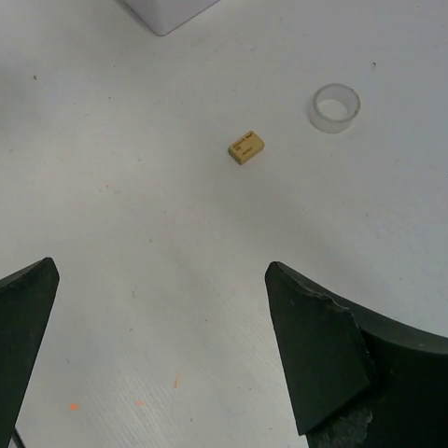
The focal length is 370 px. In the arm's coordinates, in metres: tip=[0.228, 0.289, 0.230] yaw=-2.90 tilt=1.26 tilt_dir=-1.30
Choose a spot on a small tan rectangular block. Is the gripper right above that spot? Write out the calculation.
Small tan rectangular block: pixel (248, 145)
Spot straight below the gripper: (189, 328)
Error right in the picture ≈ 0.064 m
Error up in the picture ≈ 0.186 m
Picture right, in the arm's axes = (cos(yaw), sin(yaw)) = (cos(-2.90), sin(-2.90)) = (-0.971, -0.239)
Picture up, in the arm's axes = (-sin(yaw), cos(yaw)) = (0.239, -0.971)
Move = error right × picture right + error up × picture up = 0.064 × (-0.971, -0.239) + 0.186 × (0.239, -0.971) = (-0.018, -0.196) m
Goal = tip + move = (0.228, 0.289) + (-0.018, -0.196) = (0.210, 0.093) m
Length of the move = √((-0.018)² + (-0.196)²) = 0.197 m
Lined up (within 0.02 m)? 0.197 ≥ 0.02, so no
